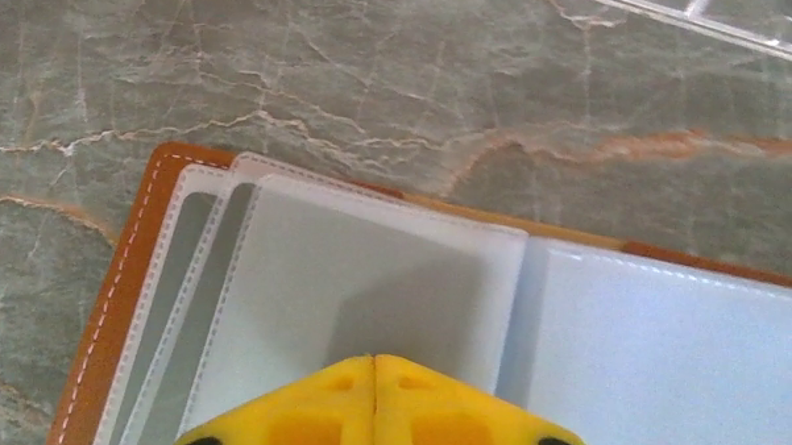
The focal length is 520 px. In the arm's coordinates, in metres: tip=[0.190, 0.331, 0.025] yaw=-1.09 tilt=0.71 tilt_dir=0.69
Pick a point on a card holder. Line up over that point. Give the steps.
Card holder: pixel (386, 273)
Going straight down, the gripper lands at: (389, 376)
Offset right in the image ≈ 0.001 m
Offset up in the image ≈ 0.020 m
Image right, in the arm's axes = (cos(yaw), sin(yaw)) = (cos(-1.09), sin(-1.09)) = (0.462, -0.887)
Image up, in the arm's axes = (-sin(yaw), cos(yaw)) = (0.887, 0.462)
Move = offset right × image right + offset up × image up = 0.001 × (0.462, -0.887) + 0.020 × (0.887, 0.462) = (0.018, 0.008) m
Goal = tip + move = (0.190, 0.331) + (0.018, 0.008) = (0.208, 0.339) m
Distance to move = √(0.018² + 0.008²) = 0.01970 m
Lined up already (within 0.02 m)? 0.01970 < 0.02, so yes
